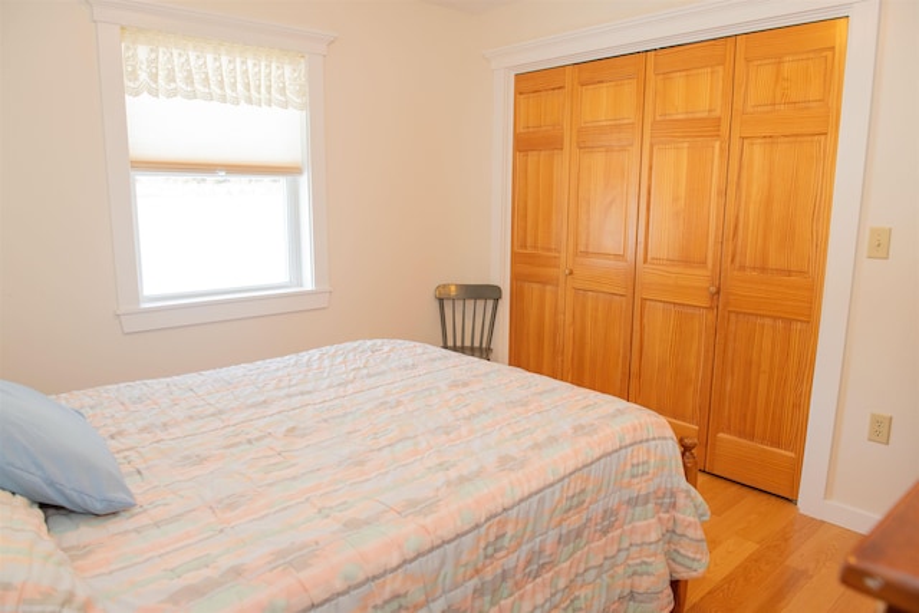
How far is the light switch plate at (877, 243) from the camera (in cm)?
246.3
